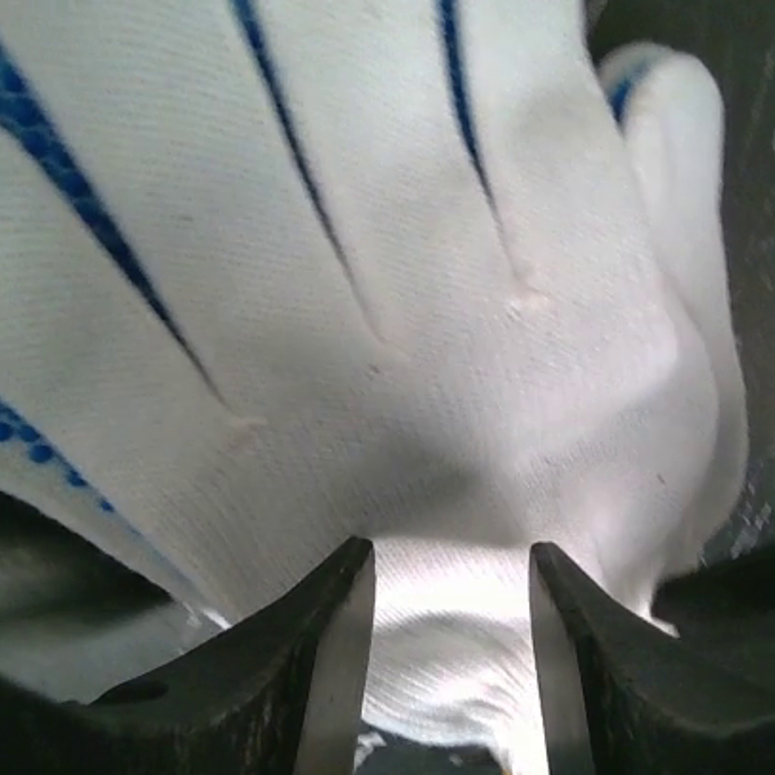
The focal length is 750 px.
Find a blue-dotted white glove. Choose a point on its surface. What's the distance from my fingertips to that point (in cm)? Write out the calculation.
Where the fingertips would meet: at (450, 557), depth ~ 14.9 cm
Blue-dotted white glove: at (406, 315), depth ~ 12.8 cm
Forward = object depth - fingertip depth = 12.8 - 14.9 = -2.1 cm
Right of the fingertips ~ -0.7 cm
Down from the fingertips ~ -4.4 cm
Distance = sqrt(forward**2 + right**2 + down**2) = sqrt((-2.1)**2 + (-0.7)**2 + (-4.4)**2) = 4.9 cm
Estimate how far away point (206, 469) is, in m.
0.126
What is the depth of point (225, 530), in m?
0.130
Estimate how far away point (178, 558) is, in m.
0.129
